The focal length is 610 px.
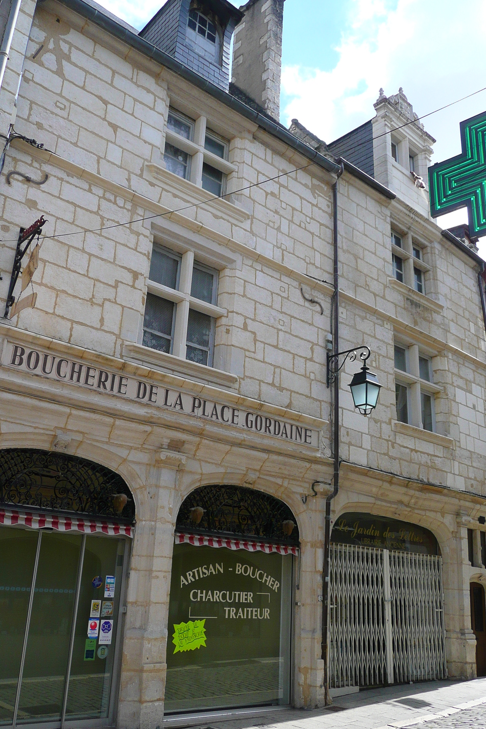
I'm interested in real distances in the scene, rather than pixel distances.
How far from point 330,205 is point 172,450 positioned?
551 centimetres

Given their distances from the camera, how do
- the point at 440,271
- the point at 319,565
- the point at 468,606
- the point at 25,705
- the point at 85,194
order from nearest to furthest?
1. the point at 25,705
2. the point at 85,194
3. the point at 319,565
4. the point at 468,606
5. the point at 440,271

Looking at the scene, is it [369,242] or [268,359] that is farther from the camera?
[369,242]

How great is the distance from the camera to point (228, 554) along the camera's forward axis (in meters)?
7.56

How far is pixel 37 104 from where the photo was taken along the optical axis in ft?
22.4

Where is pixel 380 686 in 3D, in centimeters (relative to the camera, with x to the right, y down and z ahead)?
(204, 477, 911)

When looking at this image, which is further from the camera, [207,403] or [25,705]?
[207,403]

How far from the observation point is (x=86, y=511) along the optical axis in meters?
6.32

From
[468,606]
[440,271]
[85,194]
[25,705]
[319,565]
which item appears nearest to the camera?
[25,705]

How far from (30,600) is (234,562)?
2.59m

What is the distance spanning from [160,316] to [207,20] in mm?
5351

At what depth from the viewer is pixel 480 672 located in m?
10.8

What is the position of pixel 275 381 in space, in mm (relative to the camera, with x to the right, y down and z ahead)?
(449, 230, 8361)

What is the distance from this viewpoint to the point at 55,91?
703 centimetres

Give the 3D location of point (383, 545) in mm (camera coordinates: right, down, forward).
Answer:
(2246, 2899, 9817)

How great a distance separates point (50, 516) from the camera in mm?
6009

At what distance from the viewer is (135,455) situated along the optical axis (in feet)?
21.9

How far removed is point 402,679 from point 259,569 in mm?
3567

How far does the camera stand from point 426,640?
10.1 m

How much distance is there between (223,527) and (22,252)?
3.94m

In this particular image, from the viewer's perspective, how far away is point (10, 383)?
19.0ft

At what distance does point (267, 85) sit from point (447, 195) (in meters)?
3.86

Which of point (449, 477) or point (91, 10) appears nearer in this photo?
point (91, 10)
